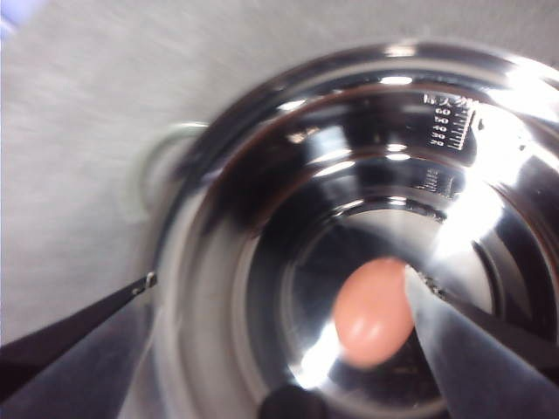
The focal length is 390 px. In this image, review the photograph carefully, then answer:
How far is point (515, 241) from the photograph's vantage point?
215mm

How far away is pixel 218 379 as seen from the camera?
0.06 metres

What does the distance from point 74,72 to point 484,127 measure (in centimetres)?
44.8

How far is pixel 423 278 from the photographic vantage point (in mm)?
111

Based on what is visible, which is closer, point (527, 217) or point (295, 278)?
point (527, 217)

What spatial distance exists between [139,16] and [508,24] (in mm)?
387

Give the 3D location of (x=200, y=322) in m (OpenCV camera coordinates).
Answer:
(-0.045, 0.060, 0.207)

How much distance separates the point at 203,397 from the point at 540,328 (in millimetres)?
220

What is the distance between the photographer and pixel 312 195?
0.26m

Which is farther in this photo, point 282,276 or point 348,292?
point 282,276

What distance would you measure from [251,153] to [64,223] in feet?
0.87

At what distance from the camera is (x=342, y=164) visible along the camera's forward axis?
9.73 inches

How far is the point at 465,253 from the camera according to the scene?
0.24 meters

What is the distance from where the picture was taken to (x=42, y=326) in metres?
0.35

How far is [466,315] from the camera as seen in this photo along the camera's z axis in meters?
0.09

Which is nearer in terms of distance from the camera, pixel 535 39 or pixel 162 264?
pixel 162 264

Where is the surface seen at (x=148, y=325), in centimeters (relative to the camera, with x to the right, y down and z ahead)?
(-3.6, 3.1, 10.4)

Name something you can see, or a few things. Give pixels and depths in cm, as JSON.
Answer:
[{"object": "egg", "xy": [375, 312], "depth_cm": 20.1}, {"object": "steamer", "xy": [261, 261], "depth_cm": 25.0}]
